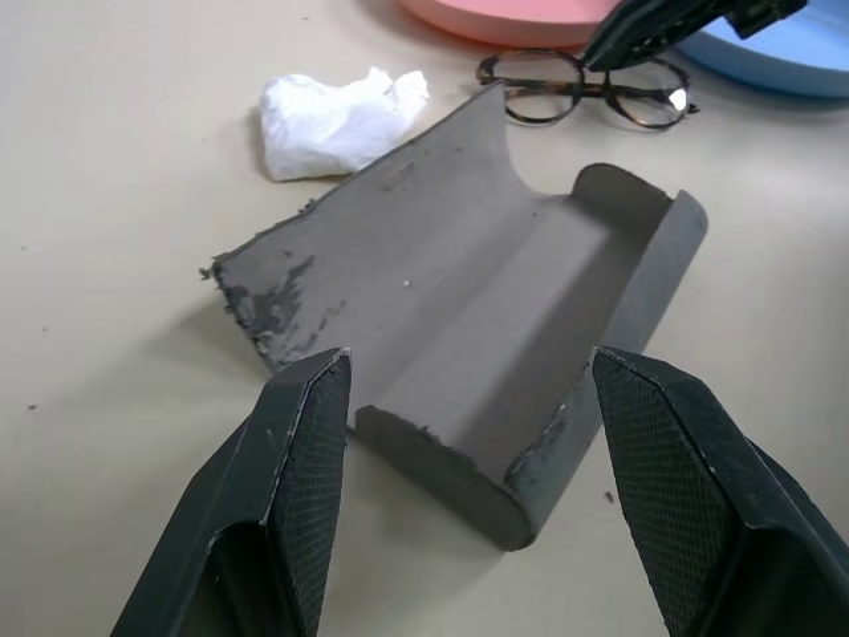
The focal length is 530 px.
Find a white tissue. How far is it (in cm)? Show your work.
Pixel: (323, 129)
Endpoints: (263, 130), (416, 116)
Size in the image = sqrt((416 - 263)^2 + (130 - 116)^2) = 154 px
True size: about 7.7 cm
Distance from the camera = focal length * true size / size in the image = 530 * 7.7 / 154 = 26.5 cm
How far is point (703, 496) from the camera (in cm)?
6.4
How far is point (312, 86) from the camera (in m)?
0.264
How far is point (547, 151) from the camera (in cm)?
26.8
